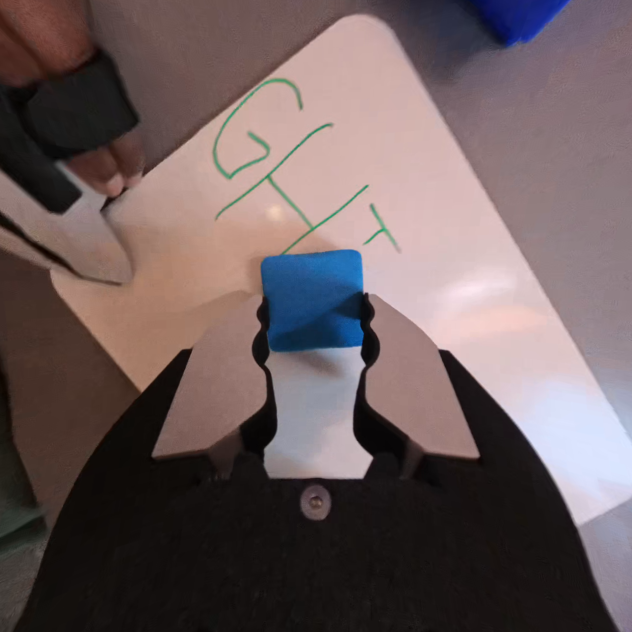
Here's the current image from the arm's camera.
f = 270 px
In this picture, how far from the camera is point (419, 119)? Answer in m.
Approximately 0.140 meters.
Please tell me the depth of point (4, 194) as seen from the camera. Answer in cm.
Depth: 9.2 centimeters.
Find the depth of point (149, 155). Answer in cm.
Looks like 14.6 centimeters.
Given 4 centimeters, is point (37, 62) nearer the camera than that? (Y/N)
N
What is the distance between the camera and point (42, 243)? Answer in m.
It's about 0.112 meters away.
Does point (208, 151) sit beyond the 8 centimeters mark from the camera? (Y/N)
Y
